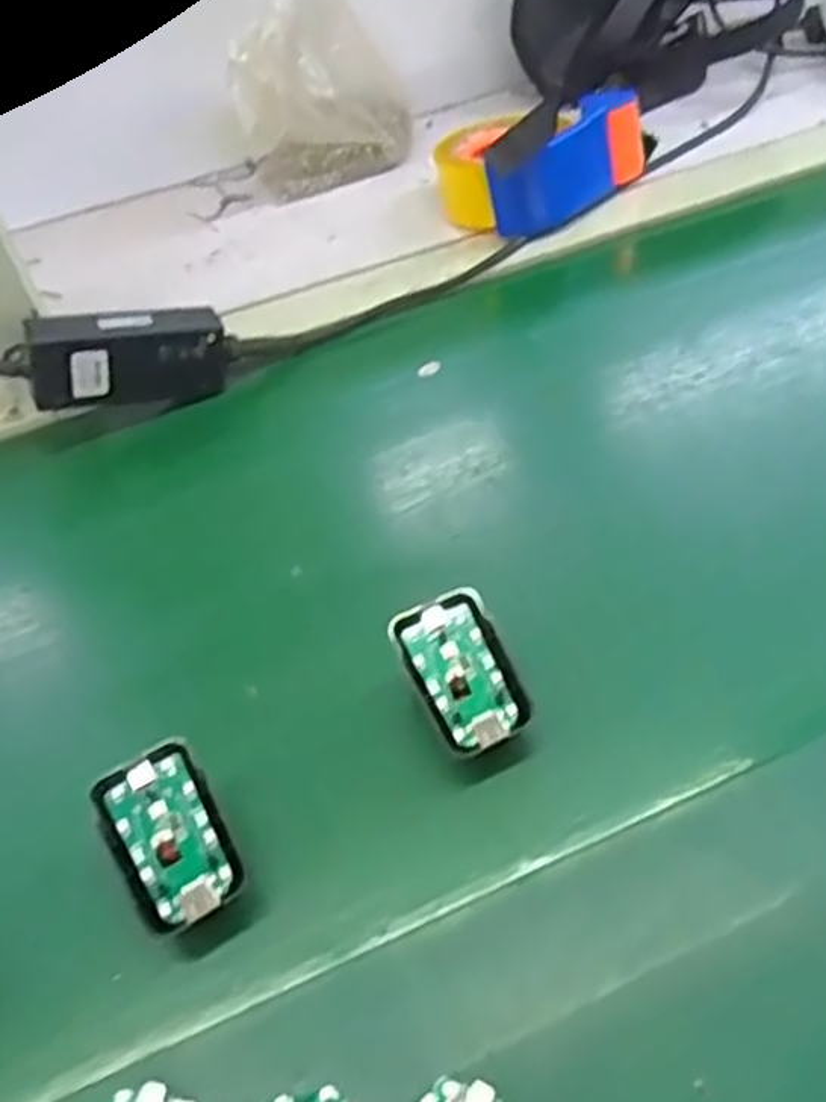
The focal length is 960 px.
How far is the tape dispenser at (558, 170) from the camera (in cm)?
73.4
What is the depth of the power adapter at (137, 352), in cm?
59.1
